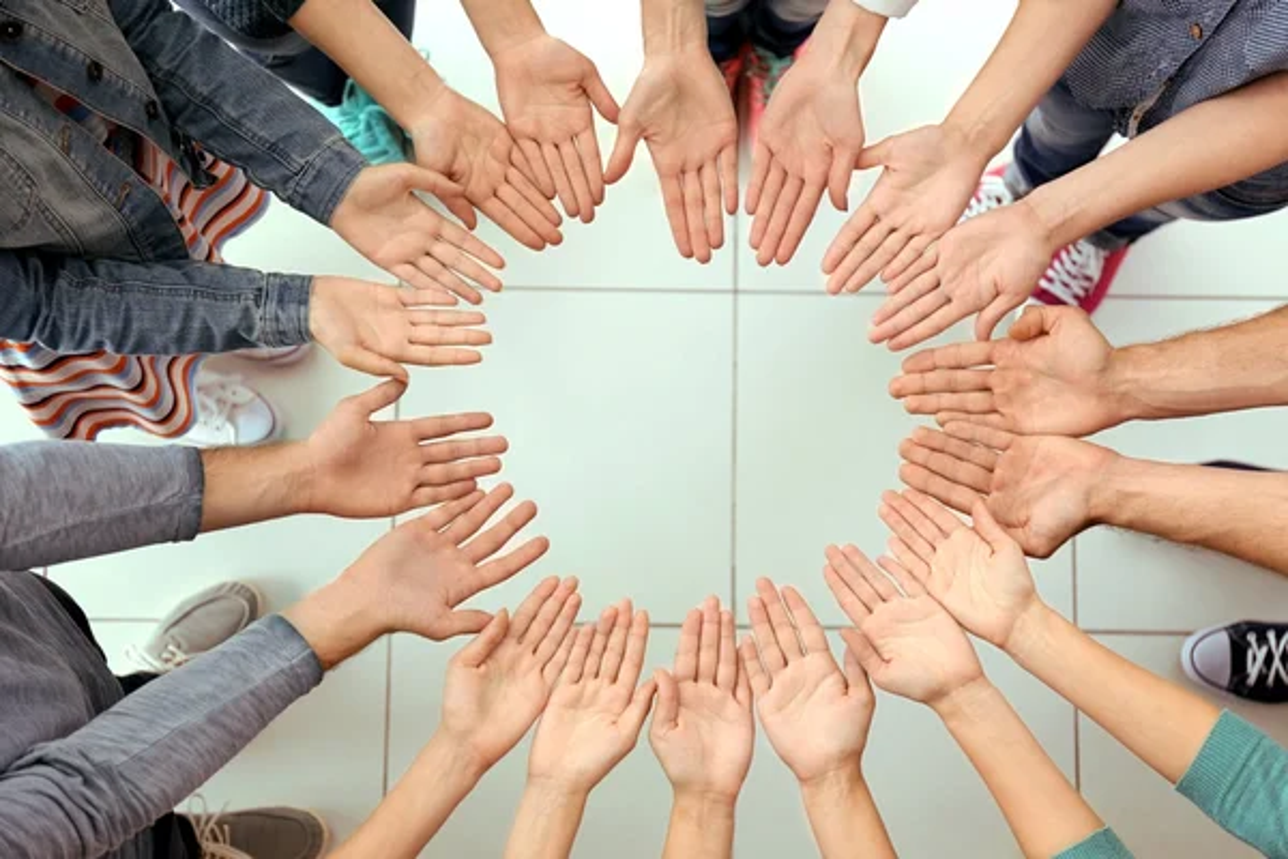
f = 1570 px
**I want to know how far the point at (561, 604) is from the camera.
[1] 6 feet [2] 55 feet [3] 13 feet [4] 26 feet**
1

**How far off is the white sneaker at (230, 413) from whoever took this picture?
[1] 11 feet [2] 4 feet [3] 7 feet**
3

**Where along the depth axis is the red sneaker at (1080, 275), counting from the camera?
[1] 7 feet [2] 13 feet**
1

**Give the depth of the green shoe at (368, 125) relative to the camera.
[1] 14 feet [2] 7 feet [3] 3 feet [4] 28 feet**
2

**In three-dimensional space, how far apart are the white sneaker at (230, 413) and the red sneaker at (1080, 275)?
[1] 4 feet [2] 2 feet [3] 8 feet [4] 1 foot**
1

